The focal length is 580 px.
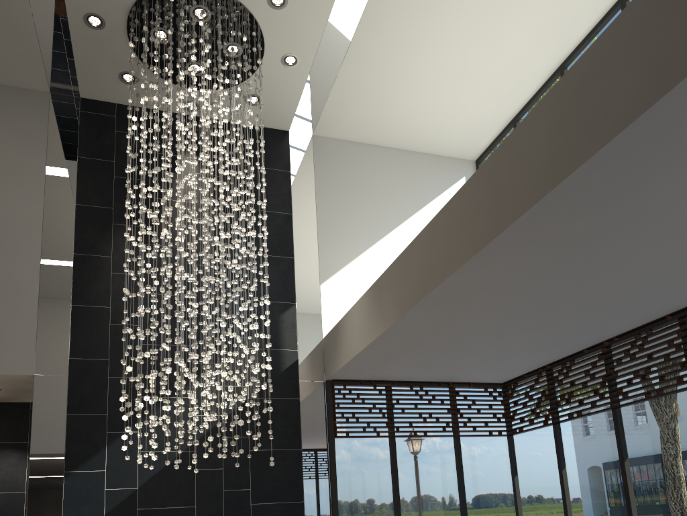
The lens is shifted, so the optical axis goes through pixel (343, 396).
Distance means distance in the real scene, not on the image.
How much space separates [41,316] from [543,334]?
4.82 m

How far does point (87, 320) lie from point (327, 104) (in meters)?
3.63

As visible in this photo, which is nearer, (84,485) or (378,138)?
(84,485)

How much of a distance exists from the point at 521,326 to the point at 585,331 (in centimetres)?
69

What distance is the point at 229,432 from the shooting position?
606 centimetres

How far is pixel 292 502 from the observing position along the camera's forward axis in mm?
6115

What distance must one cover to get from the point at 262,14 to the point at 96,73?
6.29ft

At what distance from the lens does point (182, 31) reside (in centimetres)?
556

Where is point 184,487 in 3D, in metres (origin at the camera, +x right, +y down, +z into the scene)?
(-1.59, 0.90, 5.80)

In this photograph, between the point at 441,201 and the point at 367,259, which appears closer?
the point at 367,259

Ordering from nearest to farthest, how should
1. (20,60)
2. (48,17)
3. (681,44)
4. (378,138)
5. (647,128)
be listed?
(681,44), (647,128), (48,17), (20,60), (378,138)

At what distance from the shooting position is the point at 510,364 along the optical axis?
6235mm

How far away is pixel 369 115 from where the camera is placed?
6.87m

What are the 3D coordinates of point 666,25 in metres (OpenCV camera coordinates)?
(1.24, -1.43, 2.22)

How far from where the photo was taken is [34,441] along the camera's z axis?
547 centimetres

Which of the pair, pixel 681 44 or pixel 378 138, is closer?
pixel 681 44

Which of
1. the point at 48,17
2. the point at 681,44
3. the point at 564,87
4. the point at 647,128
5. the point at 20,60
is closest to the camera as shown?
the point at 681,44

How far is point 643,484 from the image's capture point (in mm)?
5165

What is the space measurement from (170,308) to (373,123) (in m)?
4.04

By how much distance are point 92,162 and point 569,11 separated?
5.06 metres

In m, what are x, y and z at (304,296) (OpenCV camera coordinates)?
(-0.44, -1.16, 6.66)

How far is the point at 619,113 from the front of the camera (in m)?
2.44

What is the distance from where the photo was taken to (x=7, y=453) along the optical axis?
6.52 m
